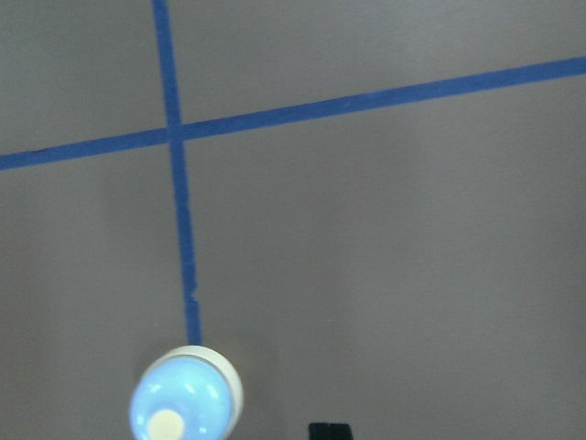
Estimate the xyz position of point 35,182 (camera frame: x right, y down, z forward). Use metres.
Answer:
(-0.188, -0.026, 0.307)

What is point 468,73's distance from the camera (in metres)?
0.27

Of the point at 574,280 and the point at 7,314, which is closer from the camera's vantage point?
the point at 574,280

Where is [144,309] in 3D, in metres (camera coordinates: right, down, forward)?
(-0.106, 0.064, 0.300)

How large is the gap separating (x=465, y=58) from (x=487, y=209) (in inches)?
3.86

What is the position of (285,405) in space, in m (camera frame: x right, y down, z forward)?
(-0.005, 0.128, 0.288)

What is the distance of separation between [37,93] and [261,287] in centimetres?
21.3

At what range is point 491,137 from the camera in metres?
0.27

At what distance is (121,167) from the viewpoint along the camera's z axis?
299 mm

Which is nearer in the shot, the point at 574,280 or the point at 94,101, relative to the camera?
the point at 574,280

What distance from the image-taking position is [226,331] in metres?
0.29

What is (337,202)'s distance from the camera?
0.926ft

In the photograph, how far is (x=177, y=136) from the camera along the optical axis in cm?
29.2

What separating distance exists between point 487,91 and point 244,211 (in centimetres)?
17.6

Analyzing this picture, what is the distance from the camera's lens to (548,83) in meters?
0.27

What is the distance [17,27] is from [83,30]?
5.1 centimetres

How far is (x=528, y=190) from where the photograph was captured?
0.883 feet

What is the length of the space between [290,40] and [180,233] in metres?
0.15

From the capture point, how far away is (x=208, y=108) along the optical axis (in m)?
0.29

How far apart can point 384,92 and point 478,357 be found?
184 mm
